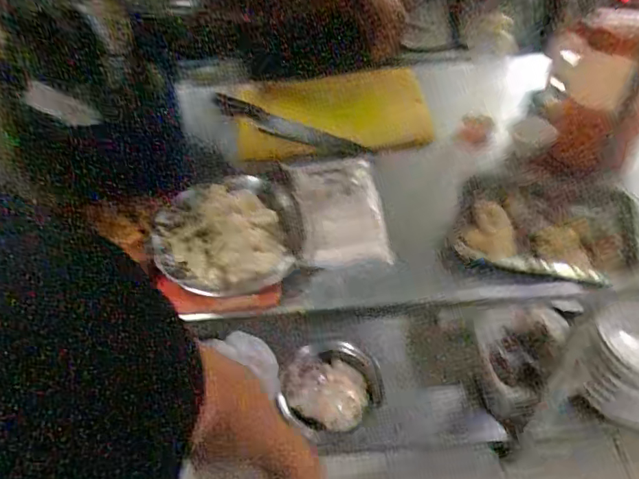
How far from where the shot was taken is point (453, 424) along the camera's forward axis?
4.248ft

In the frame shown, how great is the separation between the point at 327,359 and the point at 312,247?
0.627 metres

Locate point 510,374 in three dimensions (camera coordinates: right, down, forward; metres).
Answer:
(0.455, 0.321, 1.242)

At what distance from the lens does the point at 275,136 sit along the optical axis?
3.197 feet

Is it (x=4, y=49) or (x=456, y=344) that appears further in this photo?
(x=456, y=344)

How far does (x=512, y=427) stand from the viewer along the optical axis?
1.252m

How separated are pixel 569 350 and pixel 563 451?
0.811 ft

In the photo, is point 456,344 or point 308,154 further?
point 456,344

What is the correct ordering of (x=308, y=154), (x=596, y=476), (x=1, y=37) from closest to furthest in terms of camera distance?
(x=1, y=37)
(x=308, y=154)
(x=596, y=476)

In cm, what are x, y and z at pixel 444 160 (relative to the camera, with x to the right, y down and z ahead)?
(23.5, -14.9, 98.5)

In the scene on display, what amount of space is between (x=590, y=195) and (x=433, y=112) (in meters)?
0.803

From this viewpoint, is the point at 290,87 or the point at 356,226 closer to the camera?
the point at 356,226

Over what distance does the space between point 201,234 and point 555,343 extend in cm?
86.7

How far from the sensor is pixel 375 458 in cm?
131.9

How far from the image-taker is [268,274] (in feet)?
2.402

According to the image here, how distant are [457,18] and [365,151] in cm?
27.4

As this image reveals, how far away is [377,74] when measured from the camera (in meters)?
1.000

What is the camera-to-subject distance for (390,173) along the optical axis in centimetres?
102.2

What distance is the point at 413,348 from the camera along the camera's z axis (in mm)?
1288

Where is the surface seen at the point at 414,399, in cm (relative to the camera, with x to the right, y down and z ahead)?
(24.0, 40.4, 131.5)

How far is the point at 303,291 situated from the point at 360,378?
26.39 inches

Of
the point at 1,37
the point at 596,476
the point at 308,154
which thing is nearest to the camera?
the point at 1,37

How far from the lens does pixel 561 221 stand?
2.573ft
